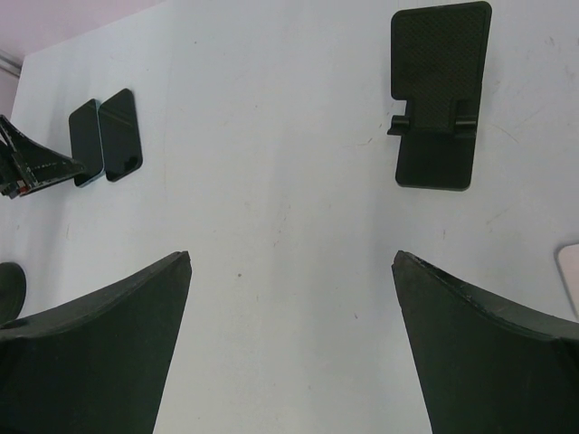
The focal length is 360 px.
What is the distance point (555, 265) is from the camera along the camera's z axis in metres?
0.29

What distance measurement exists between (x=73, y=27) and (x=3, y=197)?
0.35 m

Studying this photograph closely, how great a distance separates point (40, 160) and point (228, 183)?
279 mm

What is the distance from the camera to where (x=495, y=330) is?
0.07 meters

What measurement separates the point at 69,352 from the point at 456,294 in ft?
0.30

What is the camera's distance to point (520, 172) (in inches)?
12.60

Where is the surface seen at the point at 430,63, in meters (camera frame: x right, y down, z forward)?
(0.104, -0.119, 0.268)

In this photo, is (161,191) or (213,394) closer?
(213,394)

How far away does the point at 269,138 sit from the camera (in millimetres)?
443

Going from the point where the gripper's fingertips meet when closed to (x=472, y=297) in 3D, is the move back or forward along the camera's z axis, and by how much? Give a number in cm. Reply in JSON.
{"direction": "back", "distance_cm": 5.6}

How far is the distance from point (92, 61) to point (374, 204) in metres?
0.59

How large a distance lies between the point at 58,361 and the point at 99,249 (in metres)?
0.52

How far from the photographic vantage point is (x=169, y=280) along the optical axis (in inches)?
4.93

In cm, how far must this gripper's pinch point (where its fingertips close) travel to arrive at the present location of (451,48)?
21.4

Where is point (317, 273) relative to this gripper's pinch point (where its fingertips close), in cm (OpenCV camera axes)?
(2.7, 4.1, 23.0)

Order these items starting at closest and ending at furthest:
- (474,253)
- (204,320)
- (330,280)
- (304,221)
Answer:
1. (474,253)
2. (330,280)
3. (304,221)
4. (204,320)

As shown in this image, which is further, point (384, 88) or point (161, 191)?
point (161, 191)

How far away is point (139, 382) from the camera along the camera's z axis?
10.2 cm

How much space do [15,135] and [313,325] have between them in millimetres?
463

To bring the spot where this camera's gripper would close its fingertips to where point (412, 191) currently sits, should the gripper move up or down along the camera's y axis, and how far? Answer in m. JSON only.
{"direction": "up", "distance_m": 0.045}

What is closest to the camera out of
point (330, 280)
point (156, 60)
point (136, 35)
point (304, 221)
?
point (330, 280)

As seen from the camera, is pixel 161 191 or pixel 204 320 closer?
pixel 204 320

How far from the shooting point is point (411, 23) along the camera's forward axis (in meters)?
0.26

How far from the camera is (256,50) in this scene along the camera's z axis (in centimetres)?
48.4

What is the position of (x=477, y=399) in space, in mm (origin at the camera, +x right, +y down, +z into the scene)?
(43, 42, 82)

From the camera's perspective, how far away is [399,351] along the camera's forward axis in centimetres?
33.0

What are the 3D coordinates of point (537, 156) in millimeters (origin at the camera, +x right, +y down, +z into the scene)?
(221, -57, 317)
